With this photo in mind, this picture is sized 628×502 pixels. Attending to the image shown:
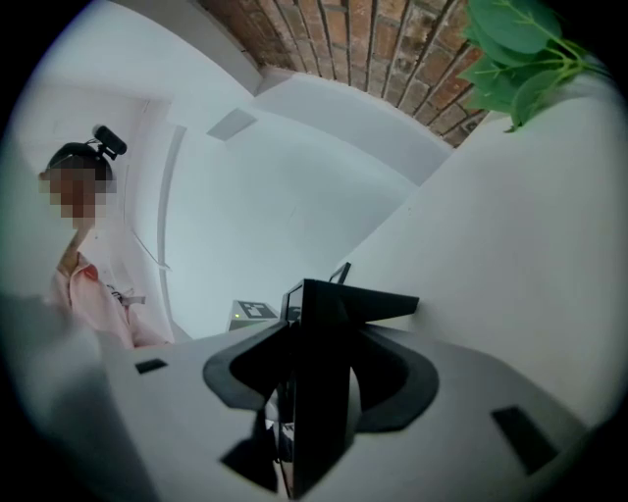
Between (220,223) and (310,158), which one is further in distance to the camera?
(220,223)

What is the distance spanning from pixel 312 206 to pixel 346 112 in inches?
16.06

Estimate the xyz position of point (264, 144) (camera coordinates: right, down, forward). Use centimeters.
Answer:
(-26.7, -50.7, 62.7)

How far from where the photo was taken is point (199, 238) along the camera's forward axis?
2.850 feet

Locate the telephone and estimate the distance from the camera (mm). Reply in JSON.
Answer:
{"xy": [329, 344], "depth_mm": 88}

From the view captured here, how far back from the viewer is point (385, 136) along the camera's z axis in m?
0.41

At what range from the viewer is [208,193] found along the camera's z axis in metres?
0.76

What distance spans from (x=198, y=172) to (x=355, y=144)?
94.0cm

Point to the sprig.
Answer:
(520,50)

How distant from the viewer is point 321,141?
0.58m

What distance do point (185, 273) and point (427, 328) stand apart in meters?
1.53

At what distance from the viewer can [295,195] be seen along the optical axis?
2.209ft

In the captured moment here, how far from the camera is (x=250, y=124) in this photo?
0.60 m

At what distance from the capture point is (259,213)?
2.412ft

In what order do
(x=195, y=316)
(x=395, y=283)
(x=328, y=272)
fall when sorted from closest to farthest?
1. (x=395, y=283)
2. (x=328, y=272)
3. (x=195, y=316)

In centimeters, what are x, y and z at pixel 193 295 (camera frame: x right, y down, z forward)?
(-112.6, 44.4, 107.4)

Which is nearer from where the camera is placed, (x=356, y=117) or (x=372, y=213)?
(x=356, y=117)

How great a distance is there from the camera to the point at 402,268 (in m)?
0.18

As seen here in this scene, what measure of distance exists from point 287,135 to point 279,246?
553 mm
